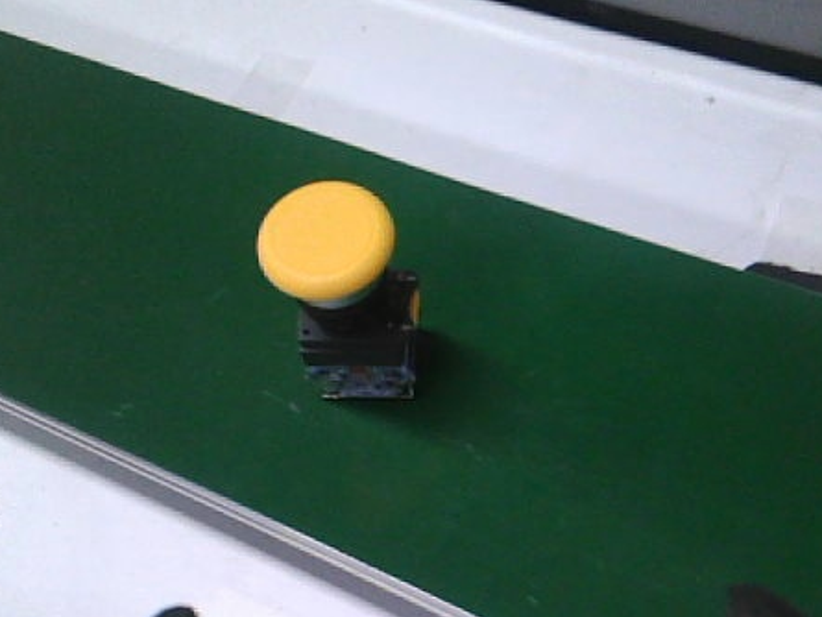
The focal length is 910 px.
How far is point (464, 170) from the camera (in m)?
0.434
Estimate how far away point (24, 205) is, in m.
0.361
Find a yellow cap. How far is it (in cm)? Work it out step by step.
Location: (326, 237)
Edge pixels: (265, 271), (387, 210)
Apparent span = √((387 - 265)² + (271 - 210)²) = 136 px
Actual span ≈ 3.7 cm
Distance from the camera = focal length · actual span / apparent span = 910 · 3.7 / 136 = 24.8 cm
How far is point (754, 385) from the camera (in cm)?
29.5
